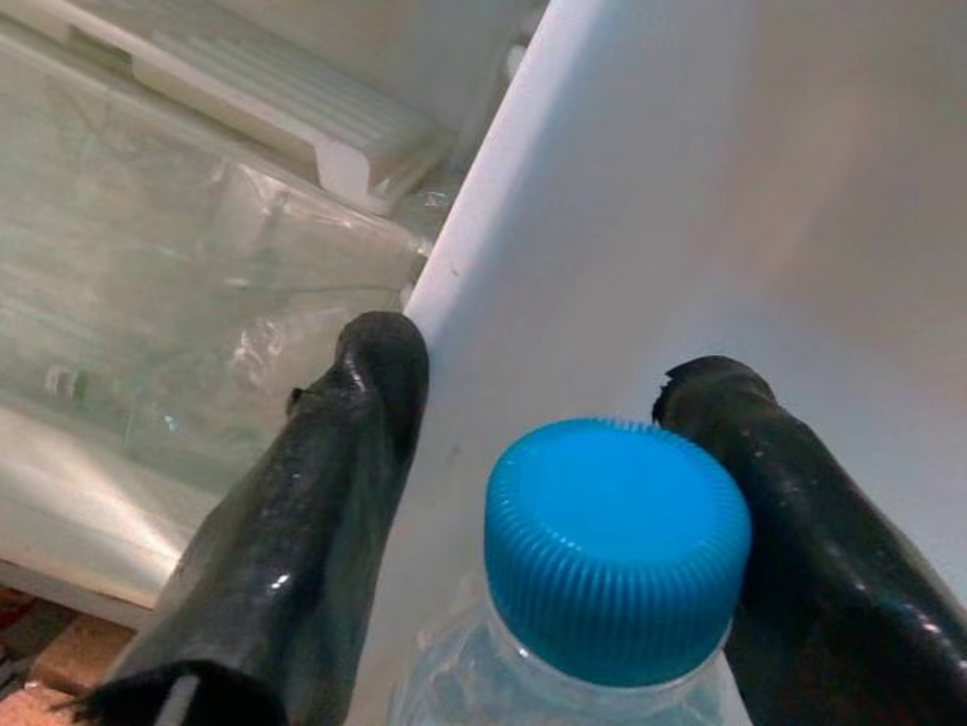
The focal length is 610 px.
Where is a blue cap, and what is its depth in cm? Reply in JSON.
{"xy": [620, 530], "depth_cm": 6.2}
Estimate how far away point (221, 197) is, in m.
0.303
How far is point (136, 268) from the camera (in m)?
0.324
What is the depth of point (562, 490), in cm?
6.6
